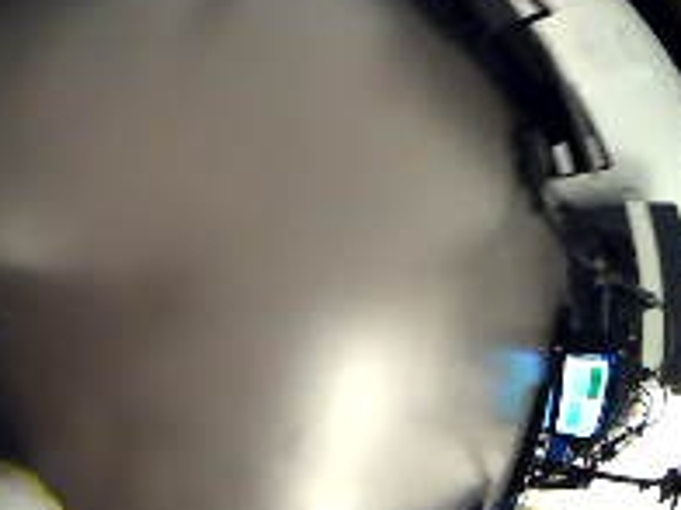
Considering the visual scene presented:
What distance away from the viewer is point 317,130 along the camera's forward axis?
0.09 m

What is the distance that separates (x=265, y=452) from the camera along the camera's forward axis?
6.1 cm

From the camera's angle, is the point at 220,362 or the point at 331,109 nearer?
the point at 220,362

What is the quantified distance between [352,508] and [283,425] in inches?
1.98

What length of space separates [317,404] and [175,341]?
0.05 meters

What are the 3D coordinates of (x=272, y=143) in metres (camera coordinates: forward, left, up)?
(0.078, 0.019, 0.035)

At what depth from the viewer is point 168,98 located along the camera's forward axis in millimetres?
59

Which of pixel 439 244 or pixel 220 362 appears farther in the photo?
pixel 439 244

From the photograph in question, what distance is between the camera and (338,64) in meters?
0.11

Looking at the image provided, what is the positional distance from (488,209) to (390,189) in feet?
0.28

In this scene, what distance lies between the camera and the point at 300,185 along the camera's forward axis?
0.267 feet

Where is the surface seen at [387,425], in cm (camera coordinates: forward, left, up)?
(9.0, -2.1, -6.4)

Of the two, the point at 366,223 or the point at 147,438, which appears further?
the point at 366,223

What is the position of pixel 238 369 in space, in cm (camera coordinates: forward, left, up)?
(6.1, 2.6, -3.0)

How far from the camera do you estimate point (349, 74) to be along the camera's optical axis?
109 mm

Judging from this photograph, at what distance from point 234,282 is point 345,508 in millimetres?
92

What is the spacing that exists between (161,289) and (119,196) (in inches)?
1.02

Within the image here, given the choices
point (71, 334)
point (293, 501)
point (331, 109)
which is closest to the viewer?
point (71, 334)

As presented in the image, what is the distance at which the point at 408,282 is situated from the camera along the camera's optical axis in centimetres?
10.7

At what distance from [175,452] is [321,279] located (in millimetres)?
66

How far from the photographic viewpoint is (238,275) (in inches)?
2.54

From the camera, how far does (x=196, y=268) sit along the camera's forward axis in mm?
58

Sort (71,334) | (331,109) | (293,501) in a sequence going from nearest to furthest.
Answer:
(71,334) → (293,501) → (331,109)
